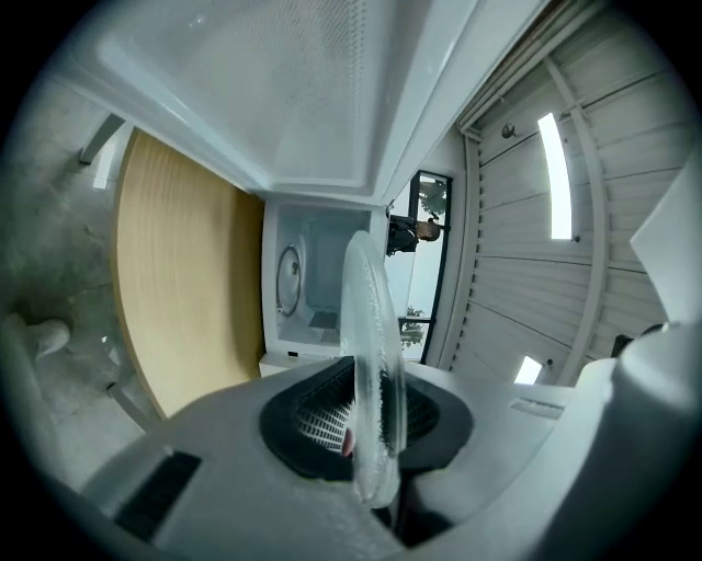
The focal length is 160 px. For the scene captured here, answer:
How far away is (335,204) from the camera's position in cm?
28.8

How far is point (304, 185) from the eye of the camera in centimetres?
23.8

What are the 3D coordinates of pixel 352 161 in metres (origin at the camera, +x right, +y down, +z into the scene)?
(0.000, -0.130, 0.160)

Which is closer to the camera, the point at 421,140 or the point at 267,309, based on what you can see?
the point at 421,140

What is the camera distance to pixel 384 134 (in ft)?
0.330

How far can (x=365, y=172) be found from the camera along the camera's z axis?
18.3cm

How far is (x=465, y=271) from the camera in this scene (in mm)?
2292

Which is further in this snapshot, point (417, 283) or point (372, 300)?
point (417, 283)

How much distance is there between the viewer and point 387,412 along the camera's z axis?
0.076 m

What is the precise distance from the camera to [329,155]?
0.149 m

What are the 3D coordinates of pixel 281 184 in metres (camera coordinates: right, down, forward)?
(-0.114, -0.153, 0.233)

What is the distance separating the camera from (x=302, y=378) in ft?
0.249

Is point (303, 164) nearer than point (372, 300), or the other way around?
point (372, 300)

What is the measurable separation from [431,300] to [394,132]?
2.941m

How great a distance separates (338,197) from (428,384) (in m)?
0.278

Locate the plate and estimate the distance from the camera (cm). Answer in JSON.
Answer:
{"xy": [372, 363], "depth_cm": 9.2}

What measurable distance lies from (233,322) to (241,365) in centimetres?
9.9

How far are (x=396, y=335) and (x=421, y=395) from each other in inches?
1.33
